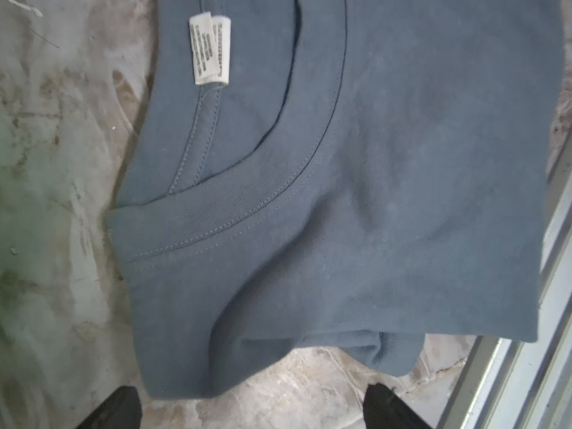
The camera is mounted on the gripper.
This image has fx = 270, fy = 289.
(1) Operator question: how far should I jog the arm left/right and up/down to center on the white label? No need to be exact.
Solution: 22 mm left and 108 mm up should do it.
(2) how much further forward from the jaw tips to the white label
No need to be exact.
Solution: It's 92 mm.
